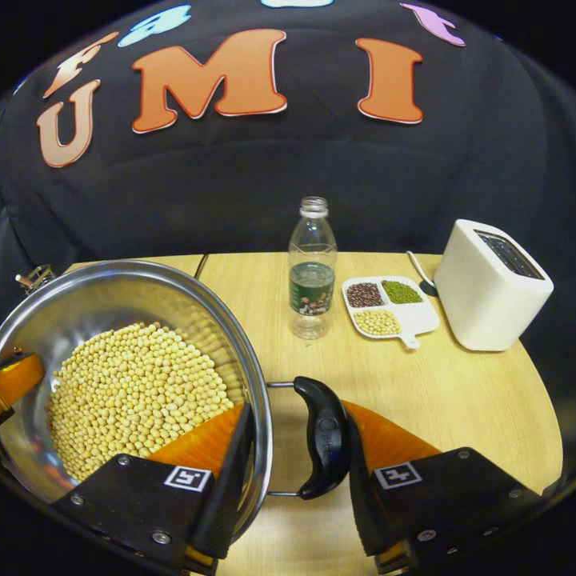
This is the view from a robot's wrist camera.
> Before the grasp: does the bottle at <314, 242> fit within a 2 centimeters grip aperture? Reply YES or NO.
NO.
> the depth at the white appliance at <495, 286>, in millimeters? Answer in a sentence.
Along the camera's viewing axis, the white appliance at <495, 286> is 239 millimeters out.
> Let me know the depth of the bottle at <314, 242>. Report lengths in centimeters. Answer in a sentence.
The bottle at <314, 242> has a depth from the camera of 26.1 centimeters.
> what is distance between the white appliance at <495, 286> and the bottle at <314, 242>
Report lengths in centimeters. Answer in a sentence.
From the white appliance at <495, 286> to the bottle at <314, 242> it is 23.3 centimeters.
